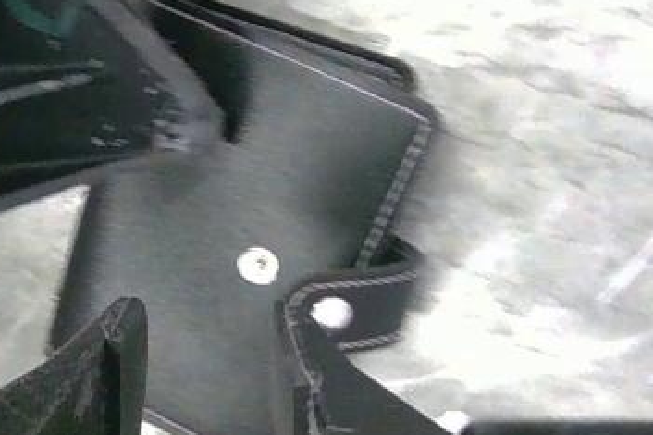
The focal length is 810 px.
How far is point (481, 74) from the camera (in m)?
0.19
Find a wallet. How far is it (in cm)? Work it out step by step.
Position in the image: (226, 230)
Opposite edges: (89, 195), (413, 287)
Size in the image = sqrt((413 - 89)**2 + (287 - 195)**2) = 337 px
Actual size ~ 8.6 cm
Depth = focal length * actual size / size in the image = 810 * 8.6 / 337 = 20.7 cm
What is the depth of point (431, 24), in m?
0.19
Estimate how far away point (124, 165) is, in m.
0.17
